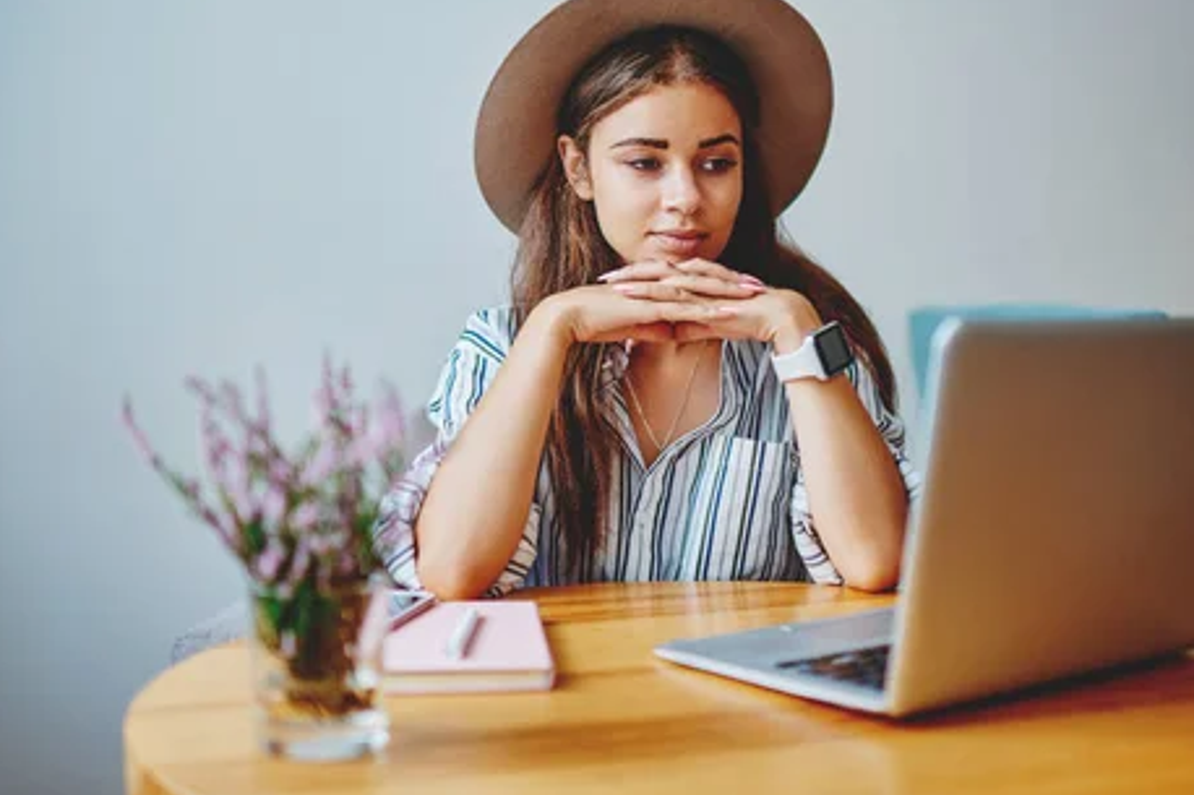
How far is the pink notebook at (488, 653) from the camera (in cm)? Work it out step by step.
Endpoints: (381, 654), (551, 650)
Actual size ≈ 11.8 cm
Size in pixels = √((551 - 381)² + (654 - 650)²) = 170 px
Focal length ≈ 1370 px
Depth = focal length × actual size / size in pixels = 1370 × 11.8 / 170 = 95.1 cm
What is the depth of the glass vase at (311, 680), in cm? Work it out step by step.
Endpoints: (332, 586), (331, 762)
Actual size ≈ 9.6 cm
Size in pixels = √((332 - 331)² + (762 - 586)²) = 176 px
Depth = focal length × actual size / size in pixels = 1370 × 9.6 / 176 = 74.7 cm
